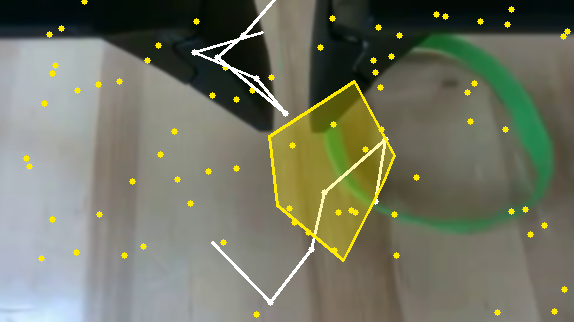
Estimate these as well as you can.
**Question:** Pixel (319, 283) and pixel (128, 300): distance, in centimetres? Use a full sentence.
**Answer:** A straight line from pixel (319, 283) to pixel (128, 300) would be 6.2 cm long.

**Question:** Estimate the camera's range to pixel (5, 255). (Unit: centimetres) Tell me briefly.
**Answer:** By my estimate, pixel (5, 255) is 14.4 cm from the camera.

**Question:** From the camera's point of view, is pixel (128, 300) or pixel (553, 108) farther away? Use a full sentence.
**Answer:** Of the two, pixel (553, 108) and pixel (128, 300), the farther is pixel (128, 300).

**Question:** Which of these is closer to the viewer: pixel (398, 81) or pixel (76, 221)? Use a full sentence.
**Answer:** Comparing how far pixel (398, 81) and pixel (76, 221) are from the camera, the nearer is pixel (398, 81).

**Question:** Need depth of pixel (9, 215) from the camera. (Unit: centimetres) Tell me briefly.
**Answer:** By my estimate, pixel (9, 215) is 14.8 cm from the camera.

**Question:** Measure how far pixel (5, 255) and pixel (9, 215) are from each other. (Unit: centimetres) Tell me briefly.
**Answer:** The estimated distance from pixel (9, 215) to pixel (5, 255) is 1.5 cm.

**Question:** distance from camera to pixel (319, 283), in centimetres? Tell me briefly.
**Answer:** The z-distance from the camera to pixel (319, 283) is 10.2 cm.

